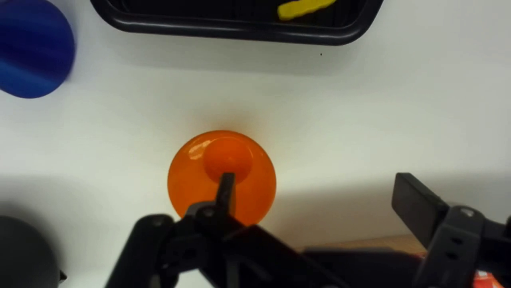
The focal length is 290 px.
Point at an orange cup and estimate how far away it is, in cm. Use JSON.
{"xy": [220, 152], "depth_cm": 20.6}
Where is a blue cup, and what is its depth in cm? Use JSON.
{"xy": [36, 33], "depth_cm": 26.1}
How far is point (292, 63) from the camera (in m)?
0.28
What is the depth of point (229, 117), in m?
0.28
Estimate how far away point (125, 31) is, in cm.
24.5
